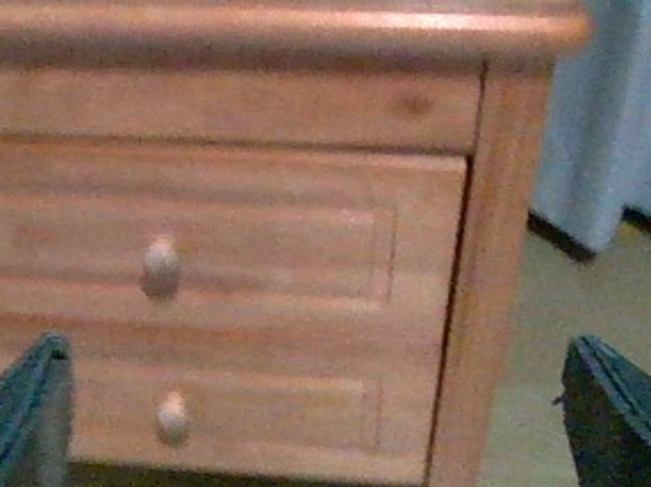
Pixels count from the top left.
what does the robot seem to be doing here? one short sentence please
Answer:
the gripper seems to be approaching a wooden cabinet, maybe to open it.
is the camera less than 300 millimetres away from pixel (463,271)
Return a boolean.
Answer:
False
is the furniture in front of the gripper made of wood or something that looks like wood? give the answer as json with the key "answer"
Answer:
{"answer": "yes"}
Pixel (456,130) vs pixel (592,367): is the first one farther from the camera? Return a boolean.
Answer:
True
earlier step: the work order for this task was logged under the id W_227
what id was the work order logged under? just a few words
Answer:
it was W_227
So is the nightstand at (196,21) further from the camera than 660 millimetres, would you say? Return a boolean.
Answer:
False
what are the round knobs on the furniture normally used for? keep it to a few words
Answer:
pulling it open
